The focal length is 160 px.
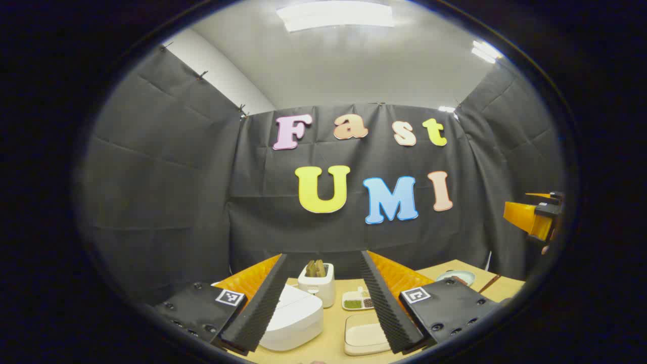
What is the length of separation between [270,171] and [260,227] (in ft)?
1.499

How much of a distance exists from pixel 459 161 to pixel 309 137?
1.196m

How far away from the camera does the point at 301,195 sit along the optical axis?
1031 millimetres

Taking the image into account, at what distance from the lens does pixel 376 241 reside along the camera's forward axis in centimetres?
90.3

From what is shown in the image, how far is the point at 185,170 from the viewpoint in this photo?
28.62 inches

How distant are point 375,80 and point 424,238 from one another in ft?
8.727

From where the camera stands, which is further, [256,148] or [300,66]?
[300,66]

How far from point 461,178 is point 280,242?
138.1 centimetres

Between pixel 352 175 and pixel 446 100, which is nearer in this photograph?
pixel 352 175

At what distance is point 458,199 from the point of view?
2.784ft

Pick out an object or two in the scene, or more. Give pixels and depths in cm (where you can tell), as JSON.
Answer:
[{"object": "white toaster", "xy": [318, 285], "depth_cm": 49.5}, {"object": "white rice cooker", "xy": [295, 318]}]

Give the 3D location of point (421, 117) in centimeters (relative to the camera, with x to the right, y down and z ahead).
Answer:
(81.9, -64.1, 105.8)

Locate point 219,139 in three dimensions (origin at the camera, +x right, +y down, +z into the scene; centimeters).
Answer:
(-82.4, -40.1, 103.6)

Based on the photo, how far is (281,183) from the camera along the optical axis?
1080 millimetres

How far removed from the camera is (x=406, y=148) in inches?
39.91

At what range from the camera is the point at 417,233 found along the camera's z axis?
86.7cm

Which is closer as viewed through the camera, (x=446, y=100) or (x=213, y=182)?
(x=213, y=182)

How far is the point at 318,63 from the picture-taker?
192.5 cm
